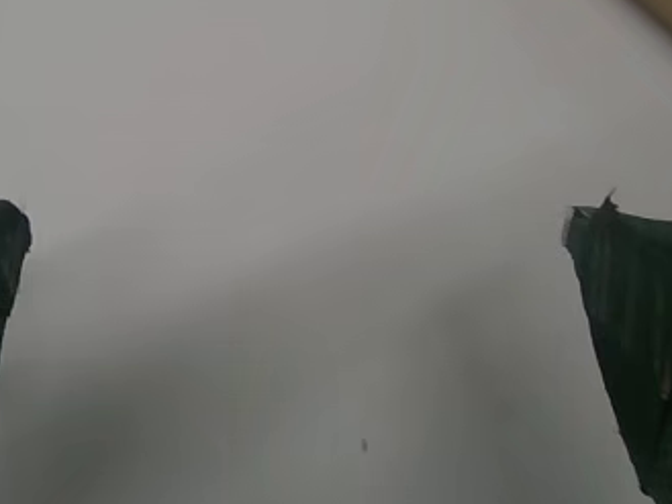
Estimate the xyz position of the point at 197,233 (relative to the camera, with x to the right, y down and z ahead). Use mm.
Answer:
(-22, -3, 125)

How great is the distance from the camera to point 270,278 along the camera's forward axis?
124 mm

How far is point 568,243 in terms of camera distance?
0.107 metres

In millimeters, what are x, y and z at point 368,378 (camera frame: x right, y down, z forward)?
(4, 18, 120)

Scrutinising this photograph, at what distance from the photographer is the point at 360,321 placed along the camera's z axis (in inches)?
4.88

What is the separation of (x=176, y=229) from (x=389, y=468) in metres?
0.046

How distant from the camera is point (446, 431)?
11.8 centimetres

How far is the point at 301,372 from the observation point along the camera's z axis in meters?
0.119

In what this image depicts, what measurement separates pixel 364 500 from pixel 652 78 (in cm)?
10.5

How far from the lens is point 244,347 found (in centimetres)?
11.8

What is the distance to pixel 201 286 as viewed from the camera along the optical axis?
121 millimetres

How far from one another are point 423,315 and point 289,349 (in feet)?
0.070

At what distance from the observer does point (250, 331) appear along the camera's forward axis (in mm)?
120

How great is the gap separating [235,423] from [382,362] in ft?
0.077

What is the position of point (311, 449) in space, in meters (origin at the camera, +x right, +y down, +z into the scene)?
(-0.004, 0.027, 0.114)

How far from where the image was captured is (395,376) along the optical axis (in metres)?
0.121
